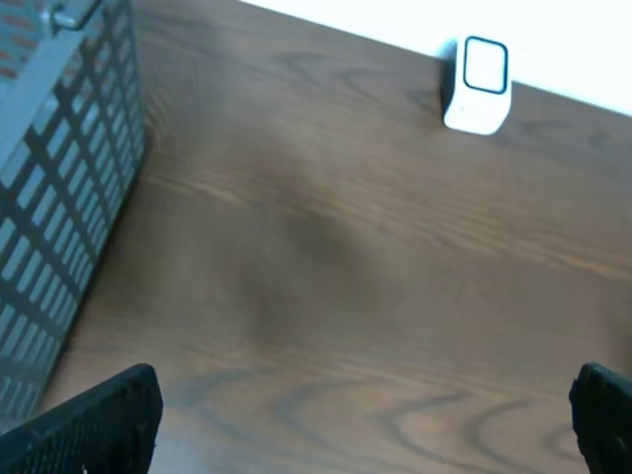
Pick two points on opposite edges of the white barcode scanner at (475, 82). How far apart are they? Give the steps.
True size ~ 13.8 cm
Edges: (475, 36), (475, 133)
Apparent size = 133 - 36 = 97 px
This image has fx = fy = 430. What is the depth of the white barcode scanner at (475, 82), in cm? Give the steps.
Depth = focal length * true size / apparent size = 430 * 13.8 / 97 = 61.2 cm
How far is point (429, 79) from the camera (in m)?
0.69
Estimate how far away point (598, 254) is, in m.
0.62
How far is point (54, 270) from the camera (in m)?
0.31
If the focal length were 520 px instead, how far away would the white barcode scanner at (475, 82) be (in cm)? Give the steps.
Depth = focal length * true size / apparent size = 520 * 13.8 / 97 = 74.0 cm
